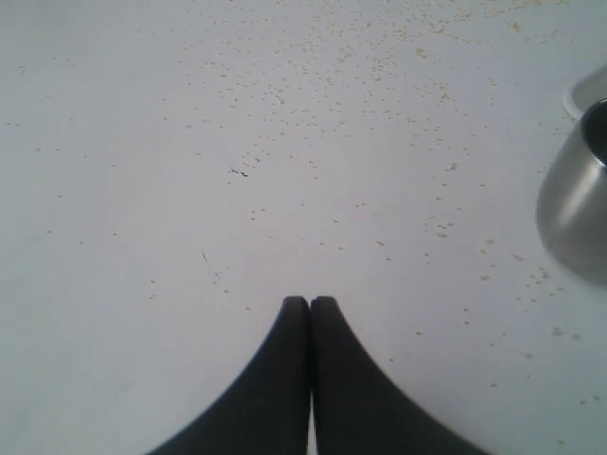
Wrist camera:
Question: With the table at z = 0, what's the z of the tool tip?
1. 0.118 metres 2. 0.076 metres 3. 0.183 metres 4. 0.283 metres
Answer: 1. 0.118 metres

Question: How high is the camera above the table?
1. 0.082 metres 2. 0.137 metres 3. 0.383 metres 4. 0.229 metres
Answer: 4. 0.229 metres

